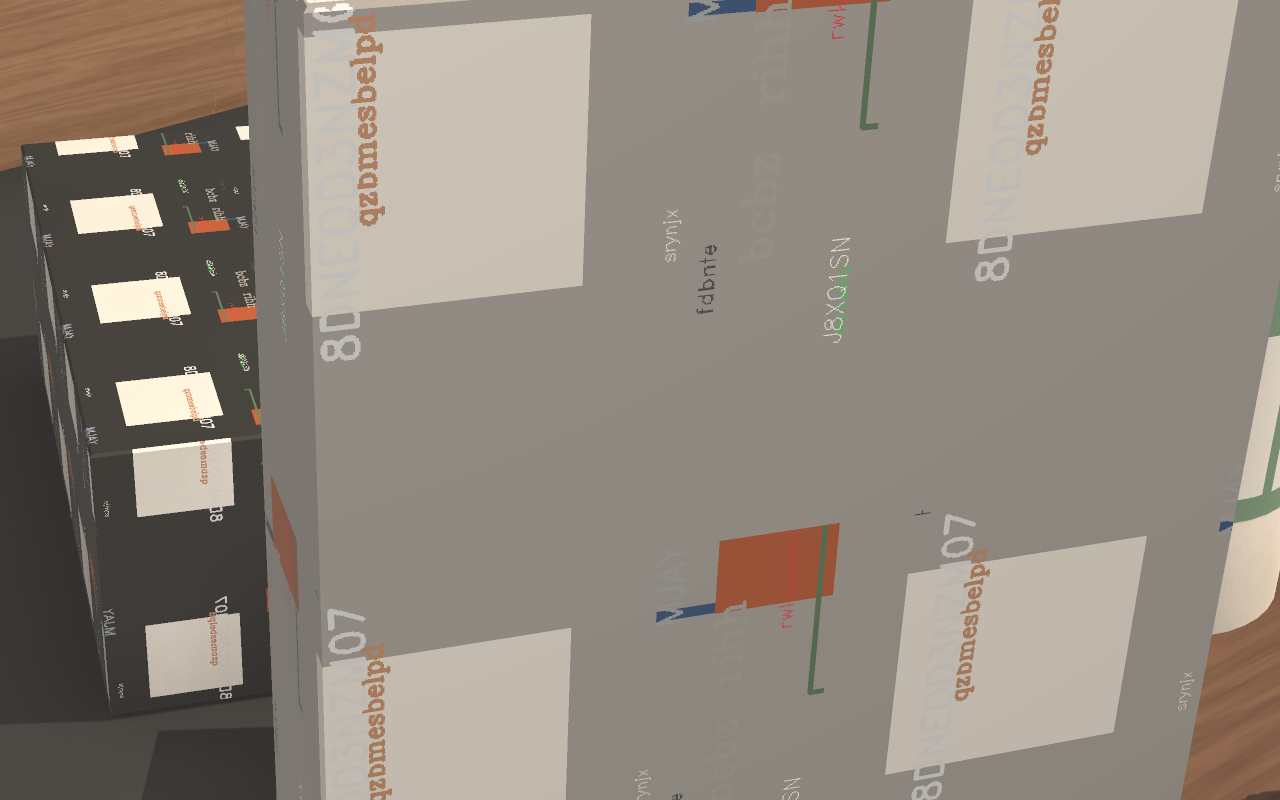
Seen from the camera, pixel (55, 389) lies at a depth of 77.1 cm.
The z-distance from the camera to pixel (224, 625) is 68.0 cm.
Along the camera's viewing axis, pixel (365, 796) is 47.2 cm out.
The Euclidean distance from pixel (1107, 677) to pixel (224, 625) measures 26.6 cm.
The nearer to the camera, of pixel (1107, 677) and pixel (1154, 85), is pixel (1154, 85).
